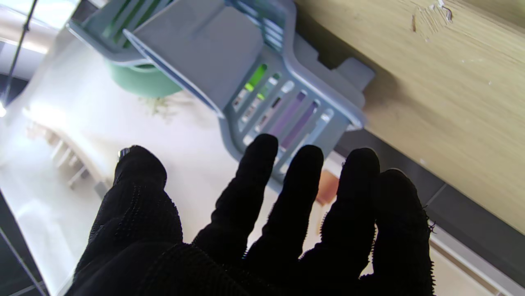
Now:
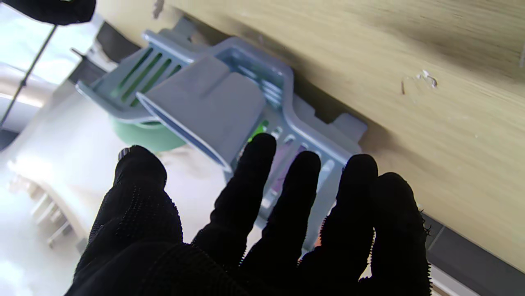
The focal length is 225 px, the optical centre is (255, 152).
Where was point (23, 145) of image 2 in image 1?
[34, 93]
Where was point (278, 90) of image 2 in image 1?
[280, 30]
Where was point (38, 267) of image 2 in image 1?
[63, 205]
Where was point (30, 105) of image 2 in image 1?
[35, 51]
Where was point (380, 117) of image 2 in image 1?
[389, 62]
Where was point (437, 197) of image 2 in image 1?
[442, 153]
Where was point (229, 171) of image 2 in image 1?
[222, 117]
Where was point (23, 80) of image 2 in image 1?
[26, 24]
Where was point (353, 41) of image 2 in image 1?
out of view
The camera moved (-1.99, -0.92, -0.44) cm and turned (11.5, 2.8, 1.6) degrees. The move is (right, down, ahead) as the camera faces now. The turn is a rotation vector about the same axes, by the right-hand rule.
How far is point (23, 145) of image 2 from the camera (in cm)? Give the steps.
In image 1: (34, 93)
Lens distortion: small
Without the rotation = (34, 93) rotated by (-11.5, -2.8, -1.6) degrees = (17, 144)
Disparity in x = 17 - 23 = -6 px, too small to triangulate
Depth by eye ≈ 97.9 cm
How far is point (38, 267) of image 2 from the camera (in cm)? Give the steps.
In image 1: (63, 205)
Lens distortion: small
Without the rotation = (63, 205) rotated by (-11.5, -2.8, -1.6) degrees = (30, 266)
Disparity in x = 30 - 38 = -8 px, too small to triangulate
Depth by eye ≈ 82.5 cm
